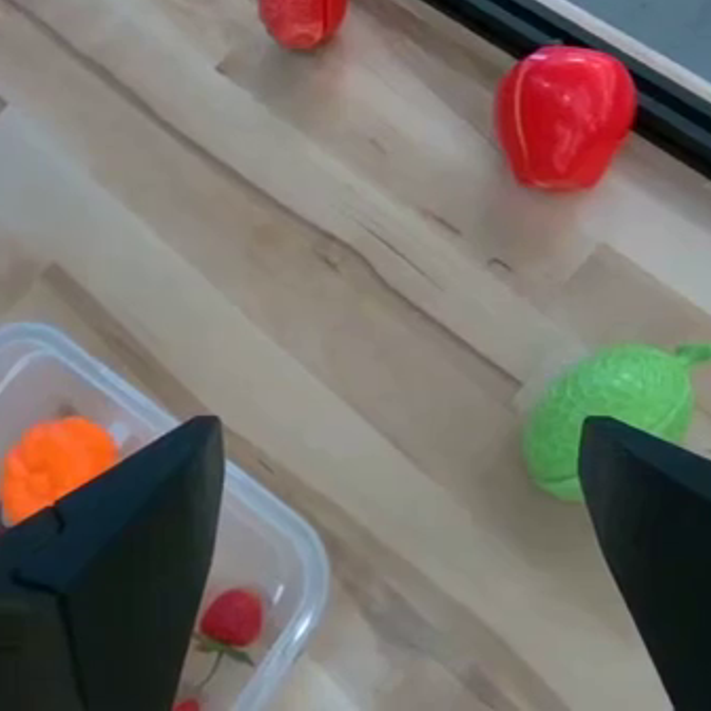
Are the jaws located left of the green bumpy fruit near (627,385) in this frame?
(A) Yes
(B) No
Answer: A
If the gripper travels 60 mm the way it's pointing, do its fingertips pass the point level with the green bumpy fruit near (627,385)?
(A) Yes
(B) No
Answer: B
